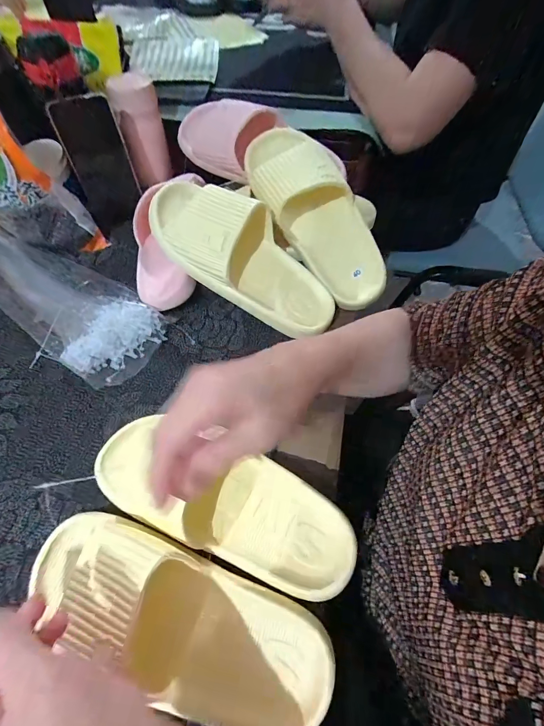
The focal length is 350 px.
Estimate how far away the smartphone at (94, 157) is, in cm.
50.0
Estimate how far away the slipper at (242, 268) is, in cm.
42.7
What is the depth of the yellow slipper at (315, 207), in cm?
45.5
